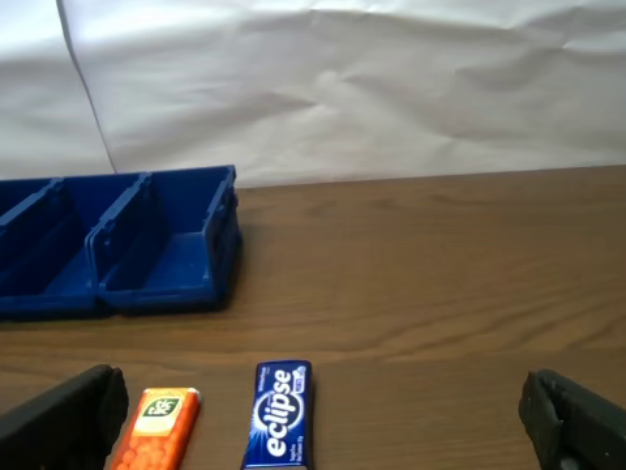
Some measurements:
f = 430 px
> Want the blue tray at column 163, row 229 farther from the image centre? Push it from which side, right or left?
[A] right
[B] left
A
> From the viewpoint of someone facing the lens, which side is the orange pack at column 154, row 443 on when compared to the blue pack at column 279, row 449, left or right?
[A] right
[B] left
A
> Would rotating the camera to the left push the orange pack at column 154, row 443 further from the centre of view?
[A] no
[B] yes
A
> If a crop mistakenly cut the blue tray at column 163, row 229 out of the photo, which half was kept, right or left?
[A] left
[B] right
B
